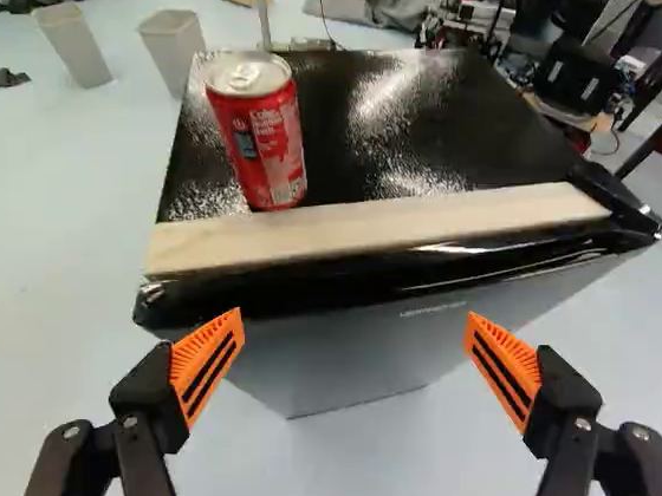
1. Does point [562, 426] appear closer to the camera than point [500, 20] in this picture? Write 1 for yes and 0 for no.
1
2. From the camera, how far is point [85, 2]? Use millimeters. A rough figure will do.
2955 mm.
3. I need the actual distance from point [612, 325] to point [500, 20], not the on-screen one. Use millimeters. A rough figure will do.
1929 mm.
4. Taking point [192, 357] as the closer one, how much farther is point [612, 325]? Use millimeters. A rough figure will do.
879 mm.
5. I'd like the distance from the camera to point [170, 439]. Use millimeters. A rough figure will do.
118 mm.
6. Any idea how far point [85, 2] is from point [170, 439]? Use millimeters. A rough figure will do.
4454 mm.
